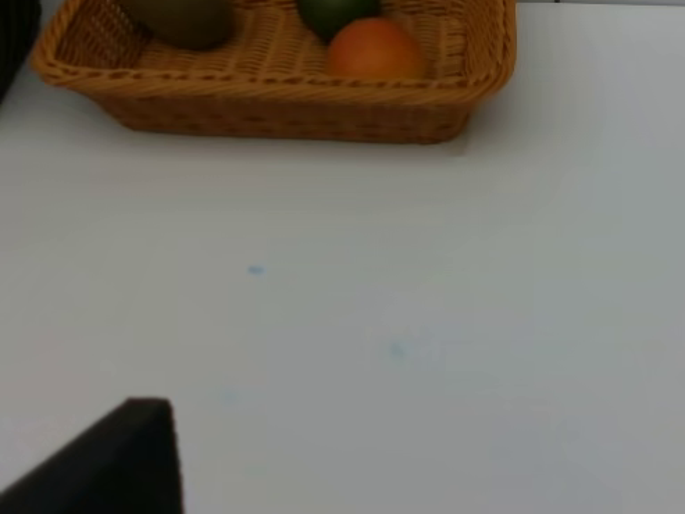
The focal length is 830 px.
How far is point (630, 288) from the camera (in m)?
0.474
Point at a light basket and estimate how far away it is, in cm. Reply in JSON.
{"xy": [85, 61], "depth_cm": 54.6}
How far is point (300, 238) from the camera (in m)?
0.502
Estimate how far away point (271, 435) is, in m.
0.412
